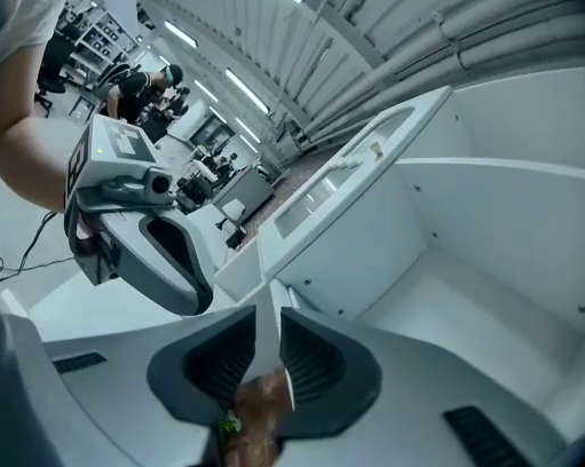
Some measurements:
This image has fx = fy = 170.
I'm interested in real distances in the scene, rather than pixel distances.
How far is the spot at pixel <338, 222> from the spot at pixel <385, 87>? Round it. around 1.54m
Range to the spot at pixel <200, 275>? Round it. around 0.12m
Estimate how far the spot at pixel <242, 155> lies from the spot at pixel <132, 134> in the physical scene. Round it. around 4.22m
